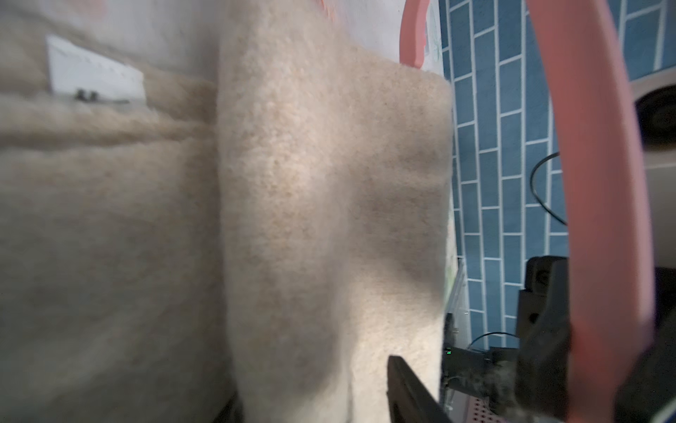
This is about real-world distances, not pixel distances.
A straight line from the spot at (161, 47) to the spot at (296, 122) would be 52 millimetres long.
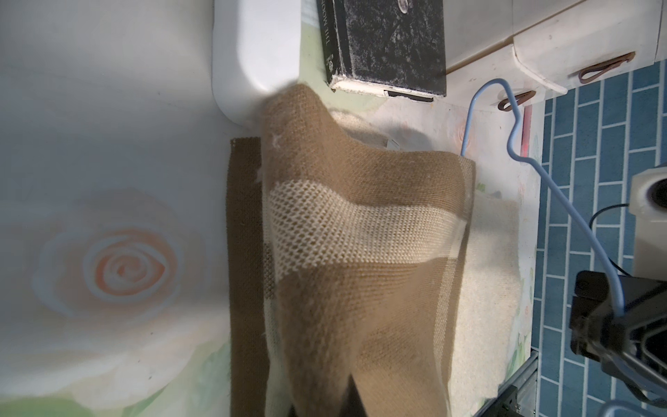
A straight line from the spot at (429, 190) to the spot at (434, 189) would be 5 millimetres long.
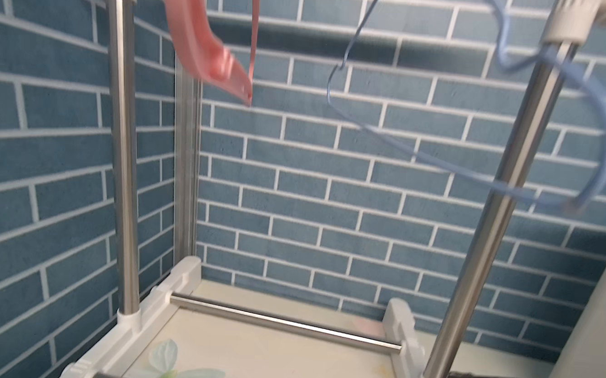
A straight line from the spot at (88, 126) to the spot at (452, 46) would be 483 millimetres long.
